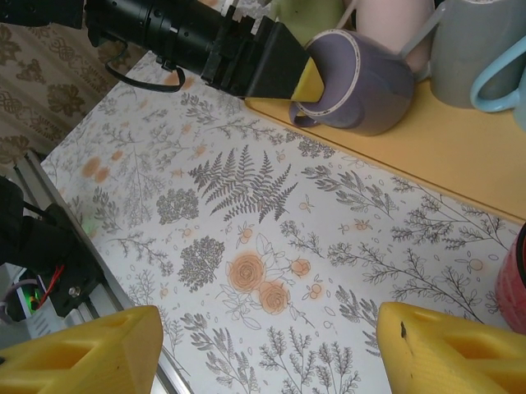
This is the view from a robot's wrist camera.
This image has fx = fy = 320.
With x counting up from the image's left edge, would assigning the purple mug's x to the handle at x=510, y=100 by mistake give an x that is too small or too large?
1: too large 2: too small
-> 2: too small
Would the camera flash's light be stronger by the time it reached the red cup than at the handle?
1: yes 2: no
-> 1: yes
Is the left half of the image free of the purple mug?
1: yes 2: no
-> 1: yes
To set a cup down as far from the red cup as possible, which side of the image should it go on, left or right?
1: left 2: right
-> 1: left
